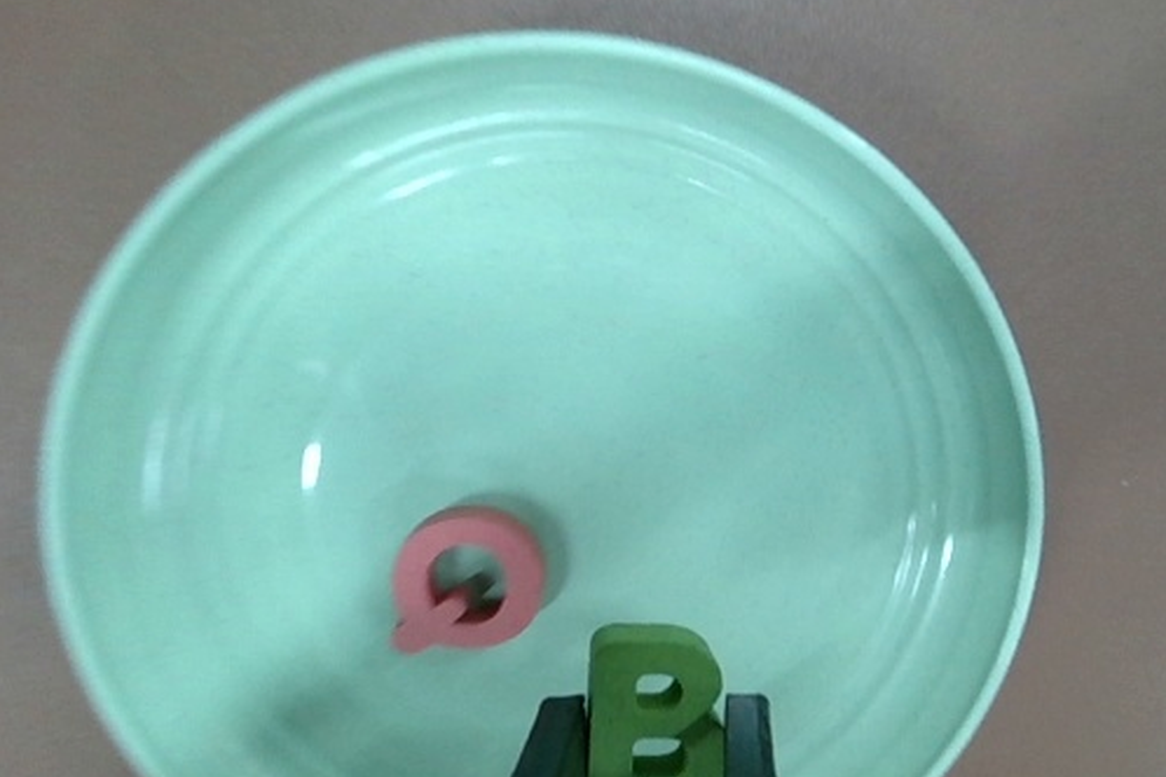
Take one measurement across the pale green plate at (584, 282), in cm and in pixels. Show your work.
Real span: about 19.0 cm
Opposite edges: (42, 456), (1034, 419)
Span in the image = sqrt((1034 - 42)^2 + (456 - 419)^2) = 993 px
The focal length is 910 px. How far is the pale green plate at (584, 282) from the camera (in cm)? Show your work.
Distance from the camera = focal length * real span / span in the image = 910 * 19.0 / 993 = 17.4 cm
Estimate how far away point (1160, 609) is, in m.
0.227
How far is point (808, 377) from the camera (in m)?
0.200
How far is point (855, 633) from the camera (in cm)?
21.5
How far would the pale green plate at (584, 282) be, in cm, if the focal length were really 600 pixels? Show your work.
Distance from the camera = focal length * real span / span in the image = 600 * 19.0 / 993 = 11.5 cm
